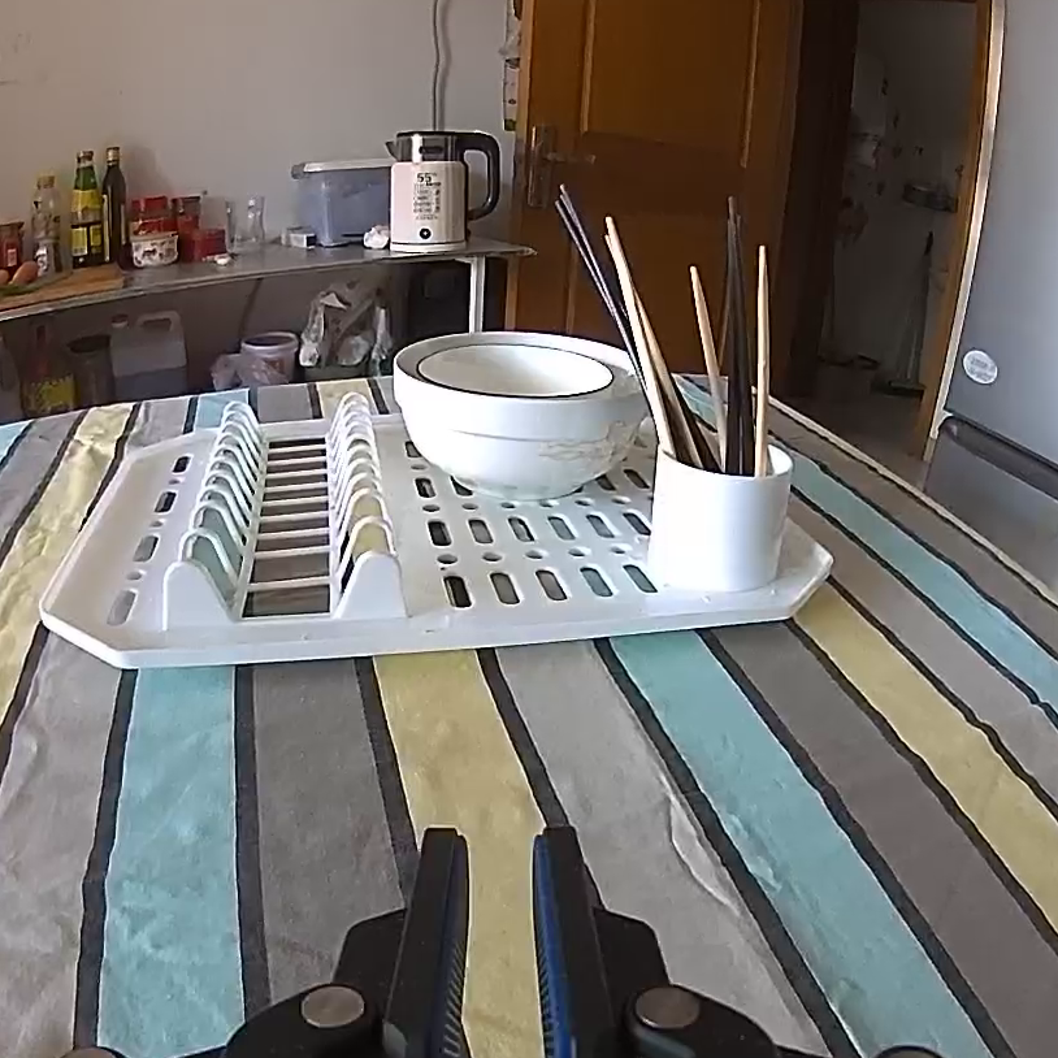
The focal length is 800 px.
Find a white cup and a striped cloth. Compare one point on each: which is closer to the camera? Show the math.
White cup: at (715, 536), depth ≈ 36.8 cm
Striped cloth: at (903, 811), depth ≈ 27.5 cm
Depths: 27.5 < 36.8
Closer to the camera: striped cloth
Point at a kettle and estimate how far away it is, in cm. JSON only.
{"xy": [426, 183], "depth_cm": 128.3}
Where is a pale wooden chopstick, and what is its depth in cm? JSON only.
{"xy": [723, 447], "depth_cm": 39.6}
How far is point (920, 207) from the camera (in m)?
3.193
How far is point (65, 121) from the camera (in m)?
1.207
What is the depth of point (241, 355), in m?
1.574
